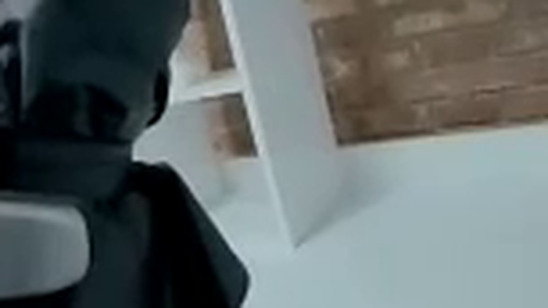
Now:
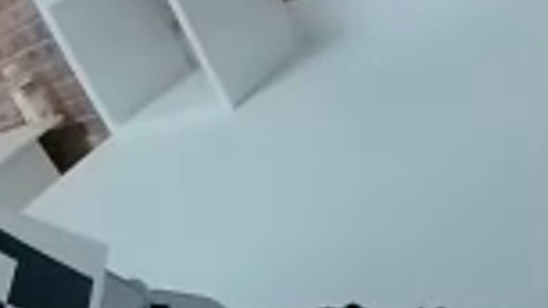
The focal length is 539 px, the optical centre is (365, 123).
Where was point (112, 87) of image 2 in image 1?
hidden
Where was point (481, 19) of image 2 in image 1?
[534, 197]
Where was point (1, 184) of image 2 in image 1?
out of view
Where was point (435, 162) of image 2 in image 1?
out of view
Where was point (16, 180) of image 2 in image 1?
hidden
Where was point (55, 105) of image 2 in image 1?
hidden
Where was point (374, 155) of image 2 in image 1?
out of view
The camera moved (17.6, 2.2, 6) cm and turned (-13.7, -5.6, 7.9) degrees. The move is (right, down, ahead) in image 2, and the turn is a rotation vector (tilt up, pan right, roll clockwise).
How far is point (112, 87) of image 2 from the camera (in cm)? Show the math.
In image 1: hidden, so can't triangulate
Depth by eye ≈ 90.3 cm
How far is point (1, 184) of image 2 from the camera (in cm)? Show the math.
In image 1: out of view, so can't triangulate
Depth by eye ≈ 124.5 cm
